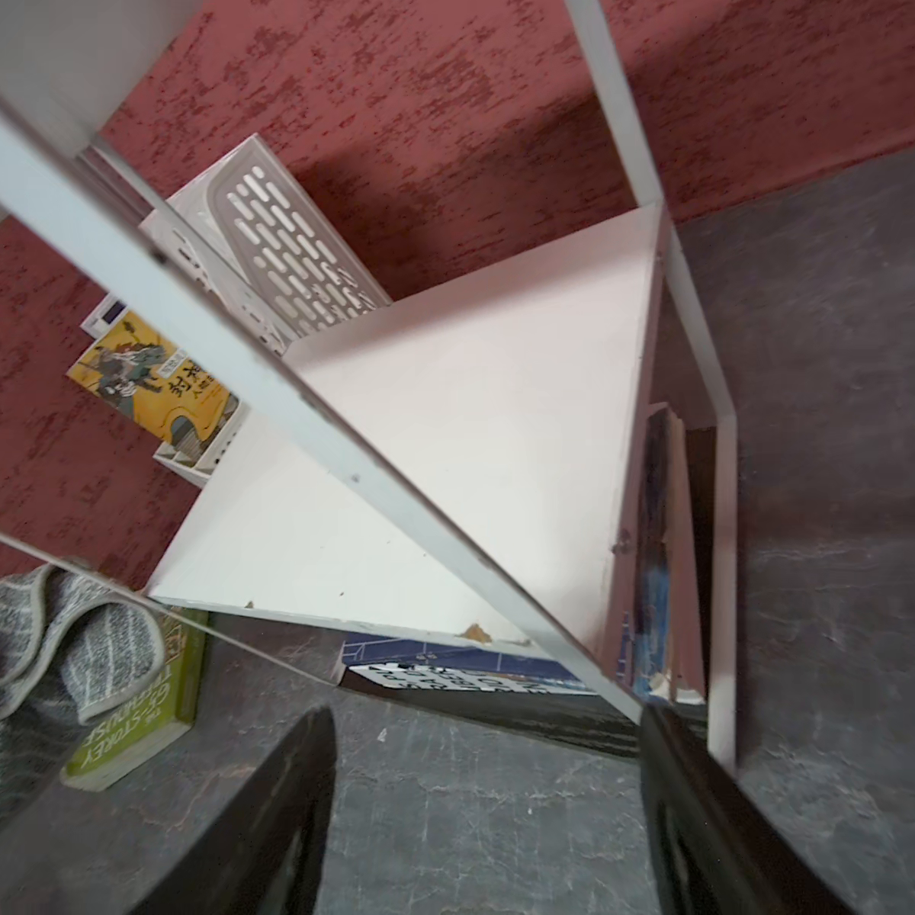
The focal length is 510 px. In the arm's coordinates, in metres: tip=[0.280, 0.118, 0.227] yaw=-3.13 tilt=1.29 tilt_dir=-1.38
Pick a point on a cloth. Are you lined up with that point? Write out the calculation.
Cloth: at (43, 646)
Spot straight below the gripper: (742, 883)
Offset right in the image ≈ -0.325 m
Offset up in the image ≈ 0.102 m
Image right, in the arm's axes = (cos(yaw), sin(yaw)) = (cos(-3.13), sin(-3.13)) = (-1.000, -0.012)
Image up, in the arm's axes = (-sin(yaw), cos(yaw)) = (0.012, -1.000)
Move = offset right × image right + offset up × image up = -0.325 × (-1.000, -0.012) + 0.102 × (0.012, -1.000) = (0.326, -0.098) m
Goal = tip + move = (0.280, 0.118) + (0.326, -0.098) = (0.606, 0.020) m
Distance to move = √(0.326² + (-0.098)²) = 0.340 m
Lined up (within 0.02 m)? 0.340 ≥ 0.02, so no
